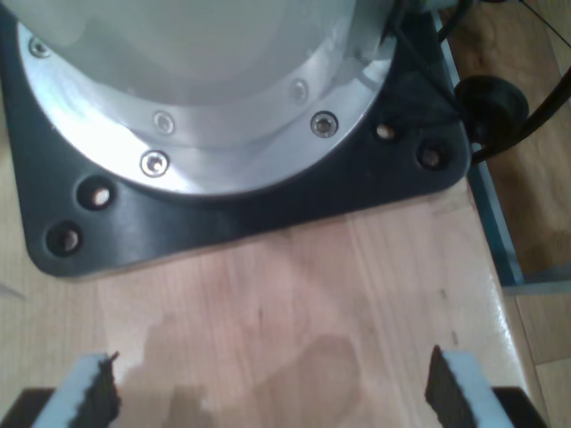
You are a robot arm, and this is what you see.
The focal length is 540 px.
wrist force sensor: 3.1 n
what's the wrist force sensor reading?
3.1 n
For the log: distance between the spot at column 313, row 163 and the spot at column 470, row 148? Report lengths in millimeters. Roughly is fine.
Somewhere around 56mm.
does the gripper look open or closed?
it looks open, with its two fingers far apart.
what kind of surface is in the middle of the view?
a light wooden tabletop
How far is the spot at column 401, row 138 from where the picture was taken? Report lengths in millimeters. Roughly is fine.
Roughly 184mm from the viewpoint.
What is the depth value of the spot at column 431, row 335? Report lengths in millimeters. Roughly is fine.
I'd estimate 178mm.
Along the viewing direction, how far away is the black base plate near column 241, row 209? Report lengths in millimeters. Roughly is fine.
About 180mm.
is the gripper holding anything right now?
no, nothing
